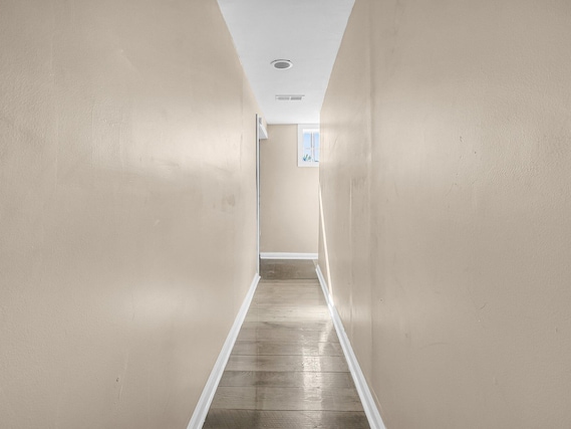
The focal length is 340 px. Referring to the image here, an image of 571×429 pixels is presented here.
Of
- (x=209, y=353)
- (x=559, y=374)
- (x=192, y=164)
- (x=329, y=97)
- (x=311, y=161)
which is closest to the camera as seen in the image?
(x=559, y=374)

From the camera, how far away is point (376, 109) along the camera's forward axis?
170 cm

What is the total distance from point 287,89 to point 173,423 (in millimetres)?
3767

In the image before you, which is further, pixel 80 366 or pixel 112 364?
pixel 112 364

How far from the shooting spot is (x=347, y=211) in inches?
103

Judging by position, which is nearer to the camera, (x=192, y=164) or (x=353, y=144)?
(x=192, y=164)

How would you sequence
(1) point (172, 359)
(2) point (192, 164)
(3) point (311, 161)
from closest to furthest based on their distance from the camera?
(1) point (172, 359), (2) point (192, 164), (3) point (311, 161)

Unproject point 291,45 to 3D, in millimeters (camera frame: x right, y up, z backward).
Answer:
(52, 1456, -2964)

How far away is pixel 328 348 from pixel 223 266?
1.04 metres

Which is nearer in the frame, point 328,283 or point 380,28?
point 380,28

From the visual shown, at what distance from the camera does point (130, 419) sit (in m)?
1.03

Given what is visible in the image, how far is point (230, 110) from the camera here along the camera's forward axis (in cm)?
269

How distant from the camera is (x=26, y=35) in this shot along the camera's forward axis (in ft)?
2.03

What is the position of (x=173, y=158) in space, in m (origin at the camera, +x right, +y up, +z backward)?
(-0.45, 0.23, -1.38)

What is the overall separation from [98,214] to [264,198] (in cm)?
559

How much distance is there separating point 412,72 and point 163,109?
2.99 ft

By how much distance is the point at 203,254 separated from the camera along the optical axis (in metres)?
1.85

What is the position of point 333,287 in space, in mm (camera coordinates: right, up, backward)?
(485, -738, -3462)

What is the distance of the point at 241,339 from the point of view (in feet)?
9.17

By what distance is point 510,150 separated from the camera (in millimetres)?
688

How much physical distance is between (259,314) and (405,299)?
7.45 ft

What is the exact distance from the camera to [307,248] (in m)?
6.49

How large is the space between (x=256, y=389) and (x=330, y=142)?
2582 millimetres
